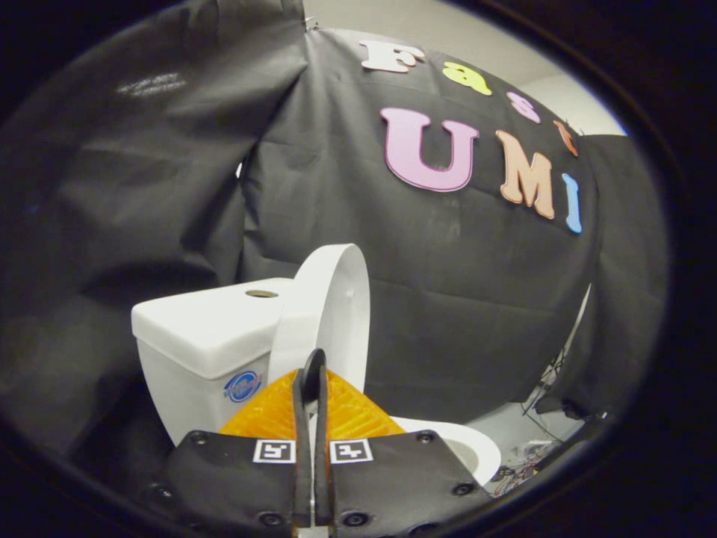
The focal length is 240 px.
**Question:** i need the depth for the spot at [493, 250]
No need to be exact.
**Answer:** 677 mm

**Question:** the tank @ [207, 329] or the spot at [262, 421] nearer to camera
**Answer:** the spot at [262, 421]

**Question:** Check if the spot at [411, 302] is closer to camera than the spot at [338, 422]. (yes/no)
**Answer:** no

**Question:** How far from the tank @ [207, 329] is the spot at [136, 380]? No need to be exact.
**Answer:** 242 mm

